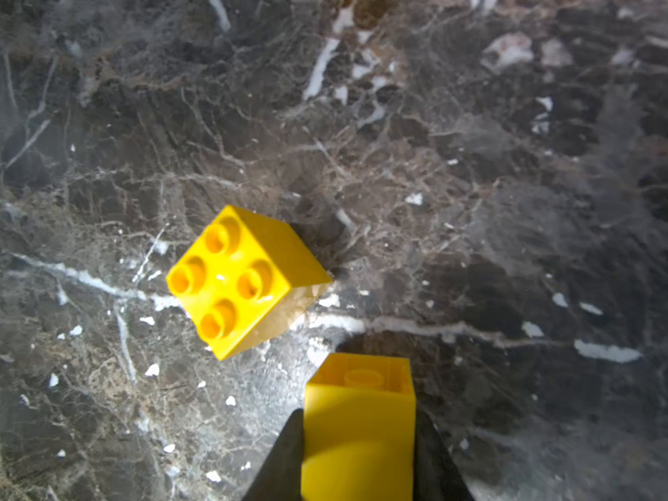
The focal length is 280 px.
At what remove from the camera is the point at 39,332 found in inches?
6.70

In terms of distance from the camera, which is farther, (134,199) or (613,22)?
(134,199)

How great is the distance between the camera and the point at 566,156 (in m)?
0.092

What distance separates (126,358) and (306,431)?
120mm

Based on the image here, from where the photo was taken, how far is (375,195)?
11.2cm

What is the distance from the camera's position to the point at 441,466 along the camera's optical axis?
0.064 m

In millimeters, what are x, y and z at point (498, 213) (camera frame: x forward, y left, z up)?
(98, -60, 13)

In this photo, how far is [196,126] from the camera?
14.2 centimetres

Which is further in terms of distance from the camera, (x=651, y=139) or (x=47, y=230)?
(x=47, y=230)

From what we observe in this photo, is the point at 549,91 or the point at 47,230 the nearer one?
the point at 549,91

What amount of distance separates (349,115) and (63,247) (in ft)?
0.559

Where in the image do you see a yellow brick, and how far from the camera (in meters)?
(360,416), 0.076 meters

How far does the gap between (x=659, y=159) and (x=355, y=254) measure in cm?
10.5

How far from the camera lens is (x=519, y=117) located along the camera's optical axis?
97 millimetres

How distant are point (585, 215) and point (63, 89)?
26.0 cm

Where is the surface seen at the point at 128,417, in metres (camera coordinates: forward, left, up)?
(0.148, 0.102, -0.078)

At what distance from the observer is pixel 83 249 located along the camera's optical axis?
16.2 cm

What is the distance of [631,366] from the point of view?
0.083 metres
